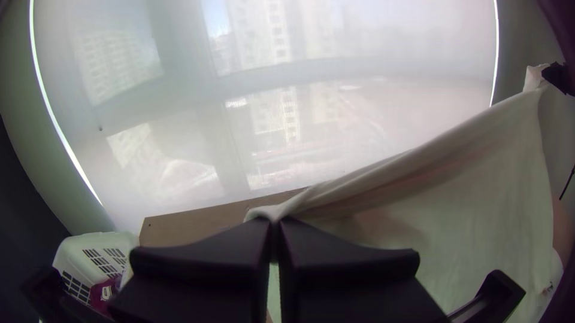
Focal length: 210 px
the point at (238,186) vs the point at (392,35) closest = The point at (392,35).
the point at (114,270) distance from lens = 42.2 cm.
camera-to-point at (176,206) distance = 67.1 cm.
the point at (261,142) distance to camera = 57.8 cm.
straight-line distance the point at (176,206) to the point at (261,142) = 38.8 cm.
